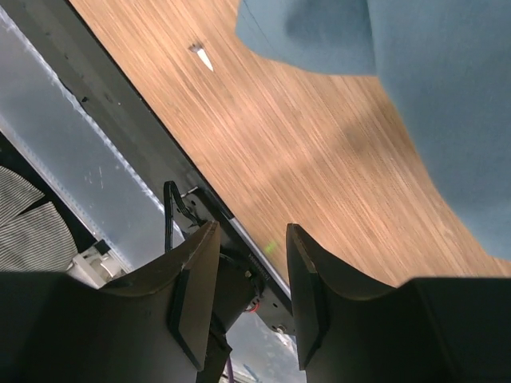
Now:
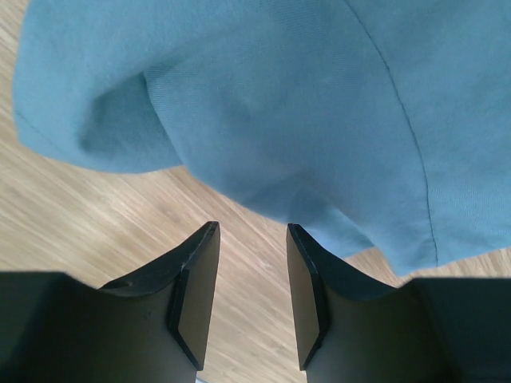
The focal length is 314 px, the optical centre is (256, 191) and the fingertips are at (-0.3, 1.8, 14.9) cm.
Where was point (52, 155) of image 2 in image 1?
[263, 51]
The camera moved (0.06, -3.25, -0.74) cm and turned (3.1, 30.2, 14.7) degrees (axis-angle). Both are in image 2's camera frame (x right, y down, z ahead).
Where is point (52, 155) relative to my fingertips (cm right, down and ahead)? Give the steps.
In image 1: (263, 51)
Lens distortion: small
Without the rotation = (263, 51) rotated by (-3.1, -30.2, -14.7) degrees = (44, 76)
Parallax in y = 76 − 155 = -79 px
Pixels from centre = 76 − 191 = -115 px
Depth = (focal length × move down − pixels from centre × move ahead) / parallax = (314 × (-3.25) − (-115) × (-0.74)) / (-79) = (-1020.5 − 85.1) / (-79) = -1105.6 / (-79) = 14.0 cm
Right of the camera = (x − centre x) × depth / focal length = (52 − 256) × 14.0 / 314 = -9.1 cm
Down from the camera = (y − centre y) × depth / focal length = (155 − 191) × 14.0 / 314 = -1.6 cm
Offset = (right, down, depth) − fingertips = (-9.1, -1.6, 14.0) − (-0.3, 1.8, 14.9) = (-8.8, -3.4, -0.9) cm
Would closing now pinch that exact spot? no
